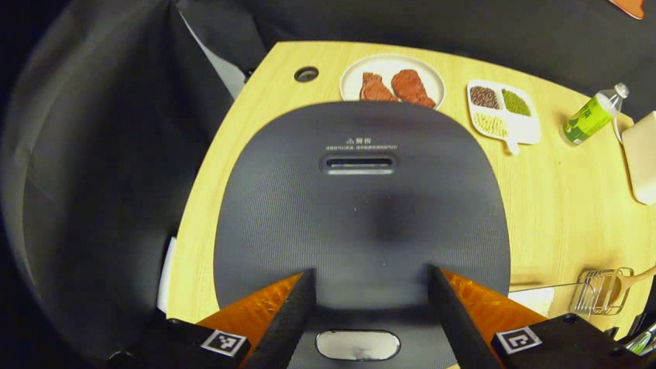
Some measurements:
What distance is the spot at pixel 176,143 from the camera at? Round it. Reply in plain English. About 82 centimeters.
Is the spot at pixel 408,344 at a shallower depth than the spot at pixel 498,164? yes
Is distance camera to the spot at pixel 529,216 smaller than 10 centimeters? no
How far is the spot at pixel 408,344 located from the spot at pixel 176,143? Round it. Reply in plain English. Roughly 99 centimeters in a straight line.
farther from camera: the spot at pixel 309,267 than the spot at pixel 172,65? no
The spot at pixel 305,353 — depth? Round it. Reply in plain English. Estimated at 13 centimeters.
